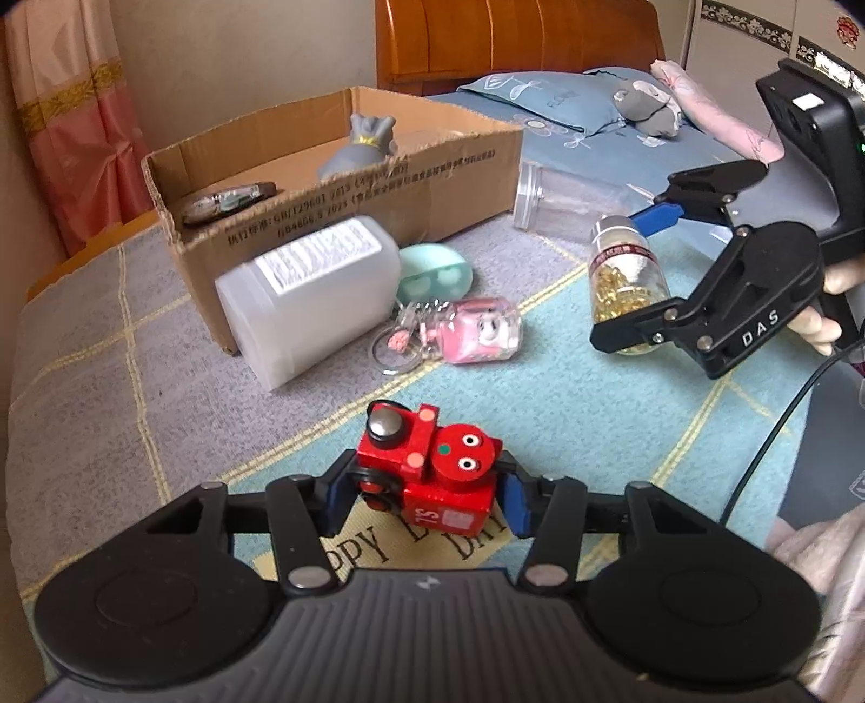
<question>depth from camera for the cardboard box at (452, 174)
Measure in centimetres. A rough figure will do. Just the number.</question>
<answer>24</answer>
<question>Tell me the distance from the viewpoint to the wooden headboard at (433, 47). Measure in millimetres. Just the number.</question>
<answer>875</answer>
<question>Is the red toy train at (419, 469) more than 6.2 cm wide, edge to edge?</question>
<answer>No.</answer>
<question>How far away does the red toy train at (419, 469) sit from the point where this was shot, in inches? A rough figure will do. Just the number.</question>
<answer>5</answer>
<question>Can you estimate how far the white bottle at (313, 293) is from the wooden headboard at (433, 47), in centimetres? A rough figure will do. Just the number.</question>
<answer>111</answer>
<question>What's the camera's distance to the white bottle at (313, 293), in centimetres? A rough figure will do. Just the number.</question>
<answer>17</answer>
